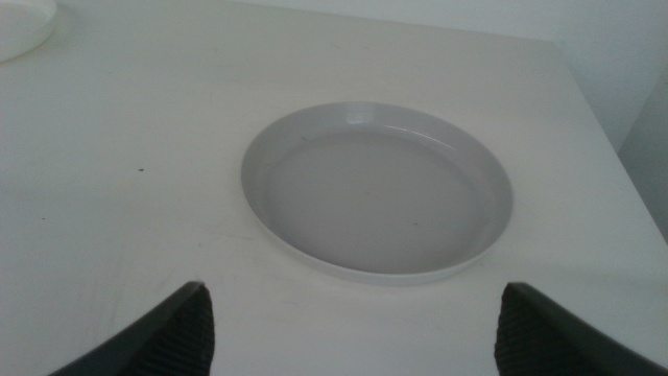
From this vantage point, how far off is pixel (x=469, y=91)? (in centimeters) around 45.8 centimeters
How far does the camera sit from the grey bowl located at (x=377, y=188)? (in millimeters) around 332 millimeters
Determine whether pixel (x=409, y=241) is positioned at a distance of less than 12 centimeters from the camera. no
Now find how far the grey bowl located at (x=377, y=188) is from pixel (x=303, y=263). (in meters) around 0.086 meters
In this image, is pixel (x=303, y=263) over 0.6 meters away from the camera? no
